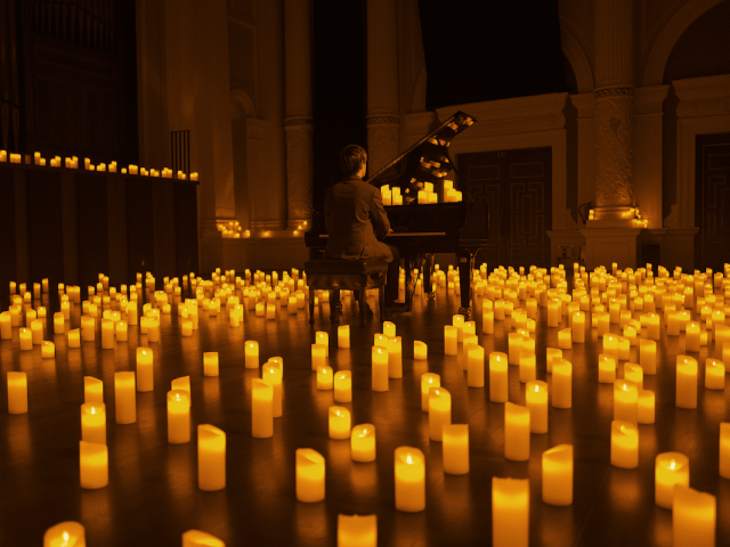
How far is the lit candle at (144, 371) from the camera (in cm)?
292.6
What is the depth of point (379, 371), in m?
2.90
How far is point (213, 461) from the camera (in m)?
1.77
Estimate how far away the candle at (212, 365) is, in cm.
326.6
